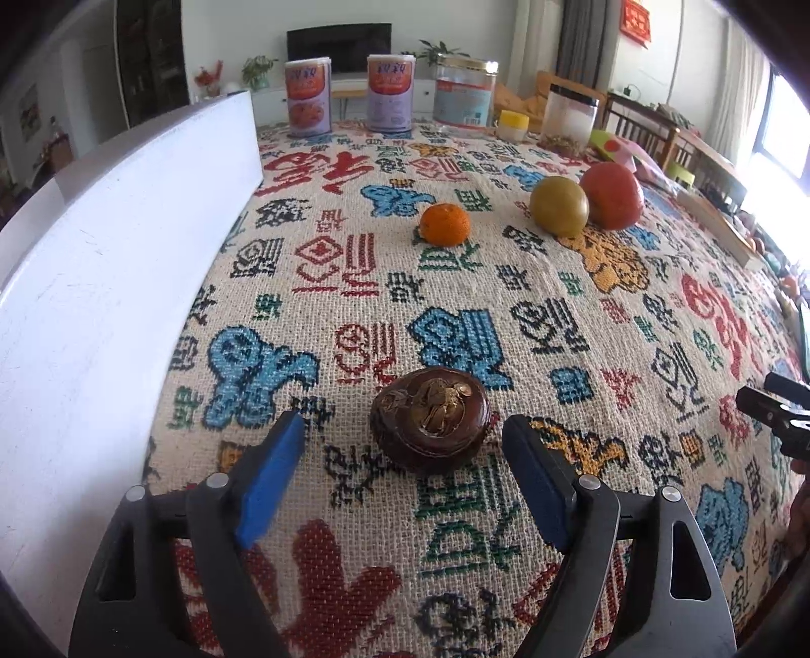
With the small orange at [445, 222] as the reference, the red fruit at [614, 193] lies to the right in the picture.
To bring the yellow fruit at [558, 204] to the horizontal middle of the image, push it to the left.
